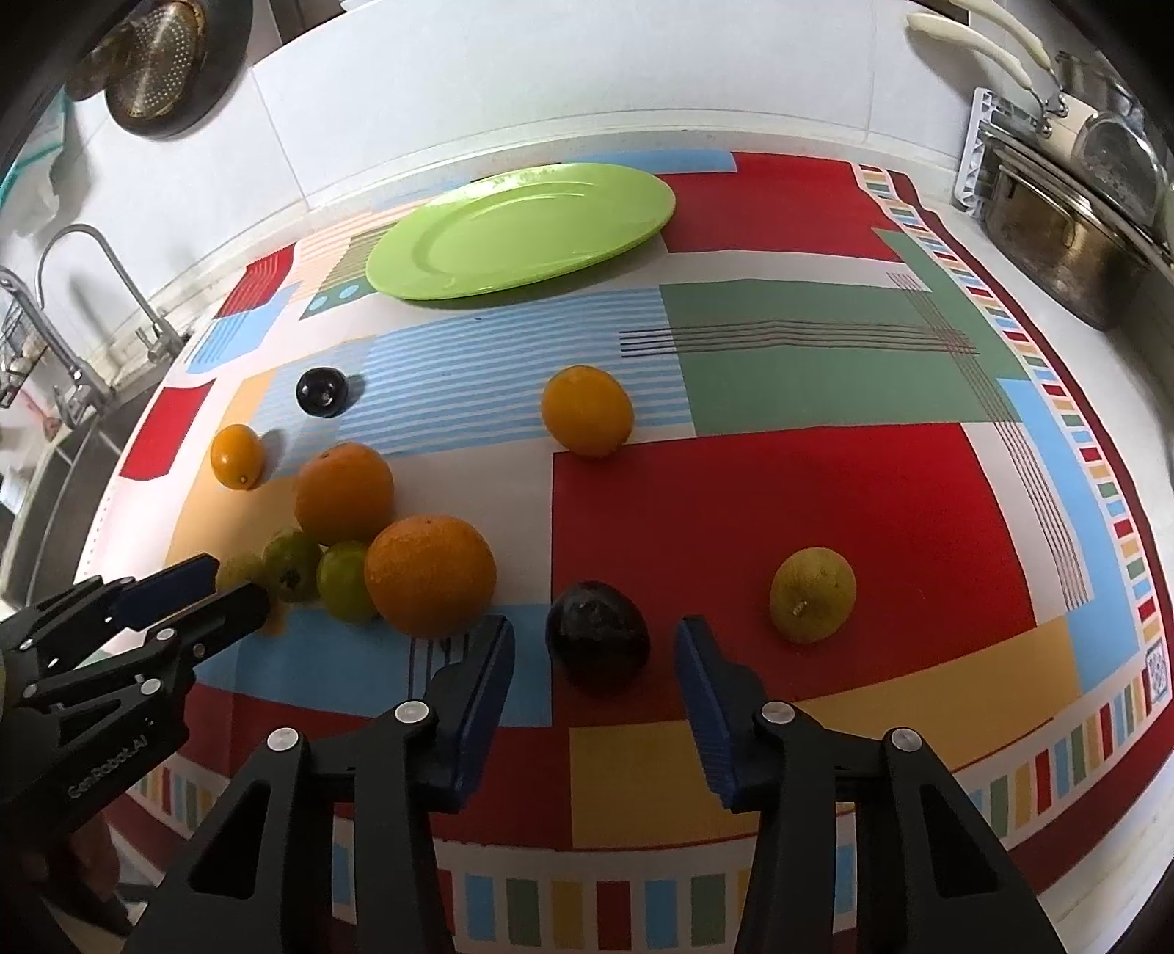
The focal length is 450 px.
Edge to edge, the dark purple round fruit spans 1.0in.
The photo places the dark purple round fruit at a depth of 4.4in.
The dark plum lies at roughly 7.5in from the camera.
